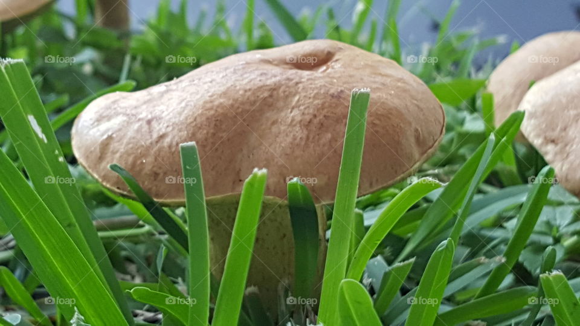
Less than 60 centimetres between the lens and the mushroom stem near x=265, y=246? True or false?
True.

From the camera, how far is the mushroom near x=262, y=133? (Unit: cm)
Somewhere near 22.7 centimetres.

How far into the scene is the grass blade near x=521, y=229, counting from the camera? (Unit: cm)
24.7 centimetres or so.

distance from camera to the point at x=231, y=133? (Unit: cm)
About 22.9 centimetres from the camera.

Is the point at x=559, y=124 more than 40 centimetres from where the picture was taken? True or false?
False.

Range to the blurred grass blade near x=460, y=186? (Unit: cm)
Around 26.1 centimetres.

